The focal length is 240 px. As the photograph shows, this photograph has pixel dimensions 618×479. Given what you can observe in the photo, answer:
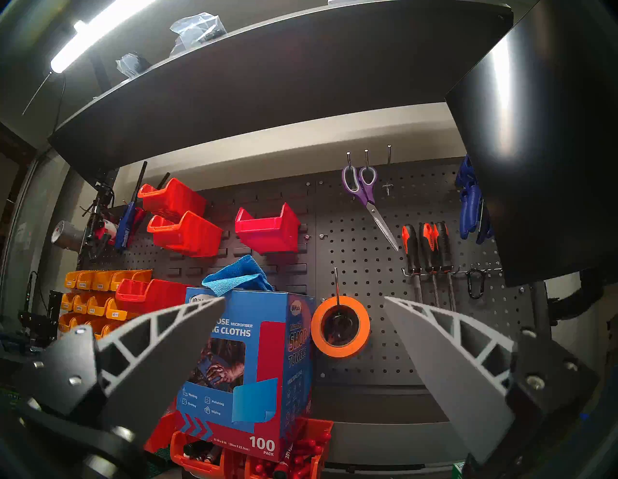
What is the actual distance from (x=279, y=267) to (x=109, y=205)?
92.7 centimetres

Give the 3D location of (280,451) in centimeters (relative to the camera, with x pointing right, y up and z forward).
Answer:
(-3.3, -29.2, 27.8)

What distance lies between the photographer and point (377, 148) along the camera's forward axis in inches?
29.43

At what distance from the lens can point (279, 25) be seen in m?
0.423

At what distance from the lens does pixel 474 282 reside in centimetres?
44.0

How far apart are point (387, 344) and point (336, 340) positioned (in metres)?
0.105

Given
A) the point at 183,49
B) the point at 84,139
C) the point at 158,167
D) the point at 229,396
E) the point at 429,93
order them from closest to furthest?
the point at 229,396, the point at 183,49, the point at 429,93, the point at 84,139, the point at 158,167

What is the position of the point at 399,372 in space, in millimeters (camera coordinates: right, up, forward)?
(185, -263, 428)

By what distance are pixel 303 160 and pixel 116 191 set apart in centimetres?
96.3

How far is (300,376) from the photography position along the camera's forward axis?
37.5 centimetres

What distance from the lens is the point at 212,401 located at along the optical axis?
313mm

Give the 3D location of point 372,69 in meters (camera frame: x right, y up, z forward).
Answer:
(0.162, 0.404, 0.518)

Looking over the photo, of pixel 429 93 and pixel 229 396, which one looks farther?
pixel 429 93

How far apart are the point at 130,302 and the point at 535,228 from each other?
705 millimetres

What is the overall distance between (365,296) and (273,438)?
311mm

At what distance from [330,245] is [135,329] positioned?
0.500 meters

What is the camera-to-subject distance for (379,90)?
1.891 ft

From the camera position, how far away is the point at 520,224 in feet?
0.886

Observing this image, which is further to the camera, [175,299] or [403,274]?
[175,299]

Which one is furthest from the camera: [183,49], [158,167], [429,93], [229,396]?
[158,167]

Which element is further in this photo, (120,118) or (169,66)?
(120,118)

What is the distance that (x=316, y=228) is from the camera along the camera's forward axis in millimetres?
577

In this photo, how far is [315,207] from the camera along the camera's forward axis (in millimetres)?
597
